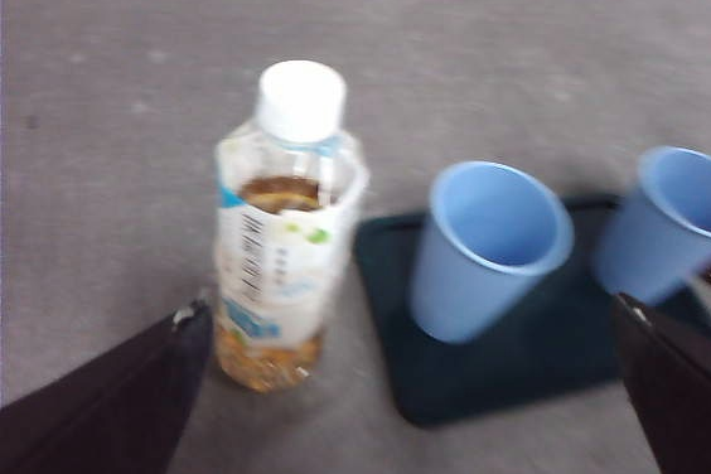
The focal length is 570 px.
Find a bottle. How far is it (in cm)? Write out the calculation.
Location: (293, 172)
Opposite edges: (218, 225), (353, 227)
Apparent size = sqrt((353 - 218)^2 + (227 - 225)^2) = 135 px
Real size ≈ 5.8 cm
Depth = focal length * real size / apparent size = 570 * 5.8 / 135 = 24.5 cm
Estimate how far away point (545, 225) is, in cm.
34.9
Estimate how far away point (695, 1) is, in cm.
87.9
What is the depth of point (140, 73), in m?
0.51
